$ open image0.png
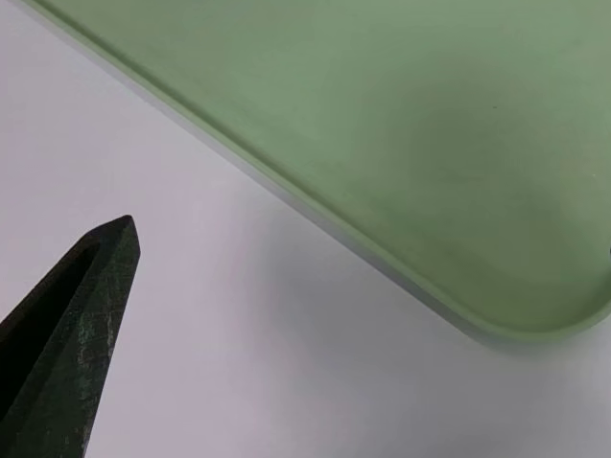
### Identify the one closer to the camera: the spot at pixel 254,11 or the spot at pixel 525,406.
the spot at pixel 525,406

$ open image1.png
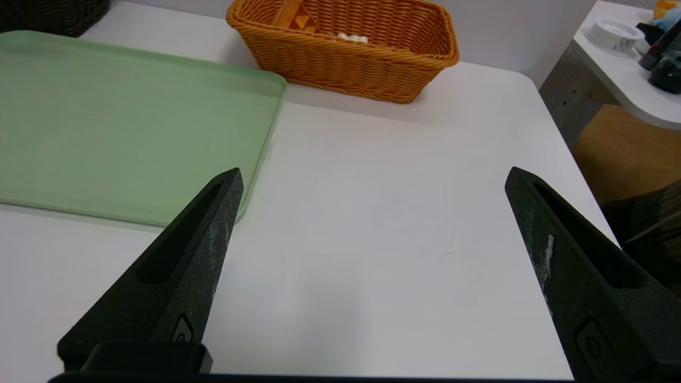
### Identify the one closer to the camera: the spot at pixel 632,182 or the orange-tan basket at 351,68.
the orange-tan basket at 351,68

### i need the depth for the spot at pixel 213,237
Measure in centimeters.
9.4 cm

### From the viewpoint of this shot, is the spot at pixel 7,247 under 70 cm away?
yes

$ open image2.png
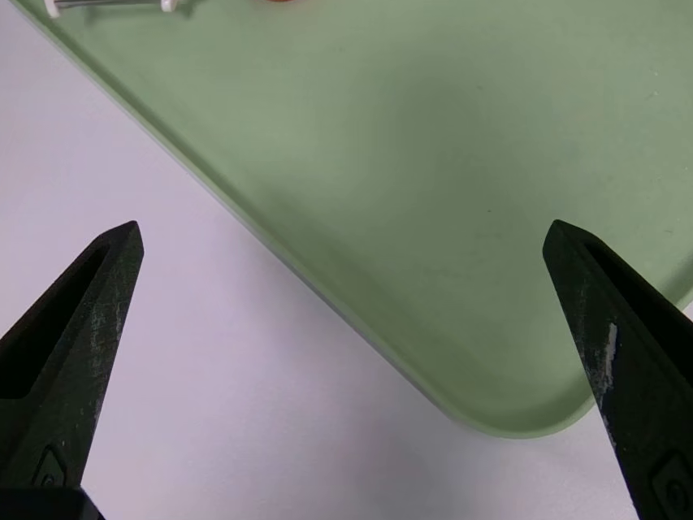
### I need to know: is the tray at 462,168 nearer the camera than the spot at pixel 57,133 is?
yes

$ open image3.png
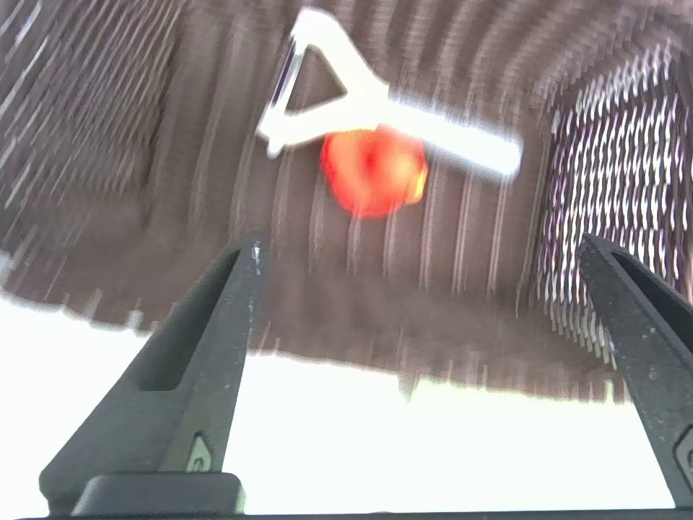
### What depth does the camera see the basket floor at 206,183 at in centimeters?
26.5 cm

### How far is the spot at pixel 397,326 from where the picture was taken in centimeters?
21.3 cm

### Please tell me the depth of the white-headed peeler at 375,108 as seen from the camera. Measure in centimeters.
27.3 cm

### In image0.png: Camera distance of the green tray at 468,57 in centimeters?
24.2 cm

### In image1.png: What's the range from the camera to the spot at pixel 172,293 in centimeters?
7.0 cm

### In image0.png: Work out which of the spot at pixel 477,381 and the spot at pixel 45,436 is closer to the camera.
the spot at pixel 45,436

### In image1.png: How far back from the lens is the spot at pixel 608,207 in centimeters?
126.6 cm

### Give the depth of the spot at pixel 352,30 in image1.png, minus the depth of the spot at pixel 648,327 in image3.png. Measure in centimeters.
42.7 cm

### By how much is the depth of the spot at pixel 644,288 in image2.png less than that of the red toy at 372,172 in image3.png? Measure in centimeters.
17.9 cm

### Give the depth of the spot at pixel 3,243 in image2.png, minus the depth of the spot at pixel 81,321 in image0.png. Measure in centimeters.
16.8 cm

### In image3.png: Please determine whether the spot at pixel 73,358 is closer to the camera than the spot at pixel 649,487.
yes

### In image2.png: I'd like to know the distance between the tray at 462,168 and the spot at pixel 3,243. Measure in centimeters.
23.2 cm

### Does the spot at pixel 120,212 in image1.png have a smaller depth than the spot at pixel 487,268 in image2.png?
no

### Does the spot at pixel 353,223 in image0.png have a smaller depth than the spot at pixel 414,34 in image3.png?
yes

